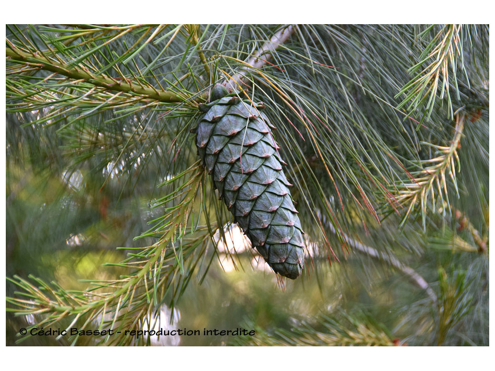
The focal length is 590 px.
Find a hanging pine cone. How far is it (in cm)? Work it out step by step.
Position in the image: (251, 178)
Edges: (213, 87), (294, 277)
Span in pixels = √((294 − 213)² + (277 − 87)²) = 207 px
True span ≈ 13.2 cm
Distance from the camera = focal length × true span / span in pixels = 590 × 13.2 / 207 = 37.6 cm
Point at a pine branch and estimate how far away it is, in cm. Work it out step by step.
Position in the image: (90, 76)
Edges: (5, 52), (182, 101)
Span in pixels = √((182 − 5)² + (101 − 52)²) = 184 px
True span ≈ 11.6 cm
Distance from the camera = focal length × true span / span in pixels = 590 × 11.6 / 184 = 37.2 cm
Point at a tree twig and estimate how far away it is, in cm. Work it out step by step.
Position in the image: (389, 262)
Edges: (327, 226), (436, 299)
Span in pixels = √((436 − 327)² + (299 − 226)²) = 131 px
True span ≈ 14.3 cm
Distance from the camera = focal length × true span / span in pixels = 590 × 14.3 / 131 = 64.4 cm
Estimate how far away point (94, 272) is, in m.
0.70
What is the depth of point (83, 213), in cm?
68.5
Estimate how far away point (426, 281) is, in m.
0.67
